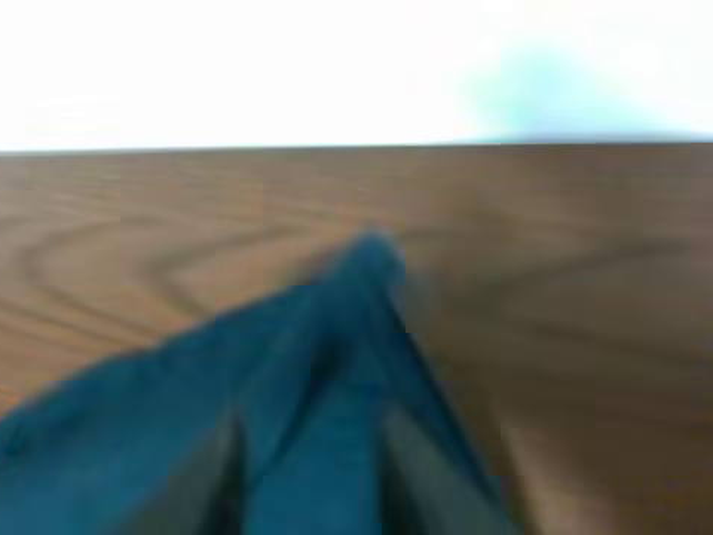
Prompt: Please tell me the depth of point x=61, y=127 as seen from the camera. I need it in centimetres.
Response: 33.4 centimetres.

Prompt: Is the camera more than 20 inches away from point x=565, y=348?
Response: No.

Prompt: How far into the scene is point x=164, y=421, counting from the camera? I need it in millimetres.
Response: 241 millimetres.

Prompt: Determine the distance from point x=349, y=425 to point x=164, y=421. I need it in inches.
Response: 3.9 inches.

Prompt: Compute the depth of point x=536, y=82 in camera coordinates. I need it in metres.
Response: 0.241 metres.

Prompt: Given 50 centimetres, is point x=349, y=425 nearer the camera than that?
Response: Yes.

